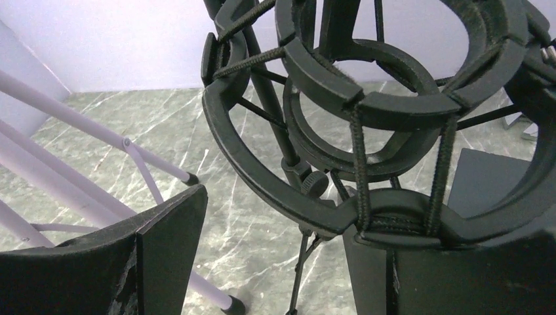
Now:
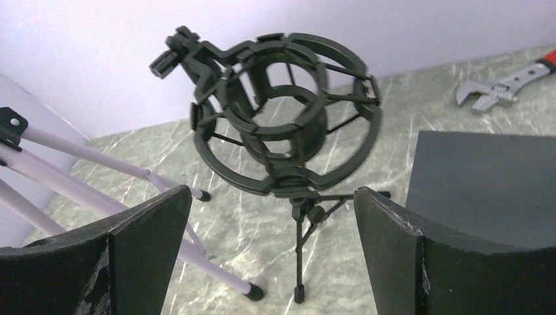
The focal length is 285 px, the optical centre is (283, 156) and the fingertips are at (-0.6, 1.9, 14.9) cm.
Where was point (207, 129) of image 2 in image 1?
[231, 86]
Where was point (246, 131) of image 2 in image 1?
[335, 95]
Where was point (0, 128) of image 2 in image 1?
out of view
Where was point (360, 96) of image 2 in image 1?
[548, 71]
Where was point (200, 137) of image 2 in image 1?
[217, 97]
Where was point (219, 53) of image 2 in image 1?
out of view
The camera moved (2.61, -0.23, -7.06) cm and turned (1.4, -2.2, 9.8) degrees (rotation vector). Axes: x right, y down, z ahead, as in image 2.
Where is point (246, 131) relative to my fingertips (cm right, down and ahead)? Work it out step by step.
Same point in image 1: (335, 95)
Lens distortion: small
Corrected for the turn = (335, 95) rotated by (-1.4, 2.2, -9.8) degrees = (335, 93)
Disparity in x = 335 - 246 = 89 px
Pixels from centre = 335 - 283 = 52 px
Depth = (focal length · move right - pixels from centre · move ahead) / disparity = (285 · 2.61 - 52 · (-7.06)) / 89 = (743.85 - (-367.12)) / 89 = 1110.97 / 89 = 12.5 cm
Right of the camera = (x - centre x) · depth / focal length = (246 - 283) · 12.5 / 285 = -1.6 cm
Down from the camera = (y - centre y) · depth / focal length = (131 - 156) · 12.5 / 285 = -1.1 cm
From the fingertips = (right, down, depth) - fingertips = (-1.6, -1.1, 12.5) - (-0.6, 1.9, 14.9) = (-1.0, -3.0, -2.4) cm
Between the fingers? no
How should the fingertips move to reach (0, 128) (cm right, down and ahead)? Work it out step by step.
Same point in image 1: out of view, so can't triangulate
Depth by eye ≈ 21.6 cm
Right of the camera ≈ -21.7 cm
Down from the camera ≈ -2.1 cm
From the fingertips = (right, down, depth) - fingertips = (-21.7, -2.1, 21.6) - (-0.6, 1.9, 14.9) = (-21.1, -4.0, 6.7) cm
Between the fingers? no
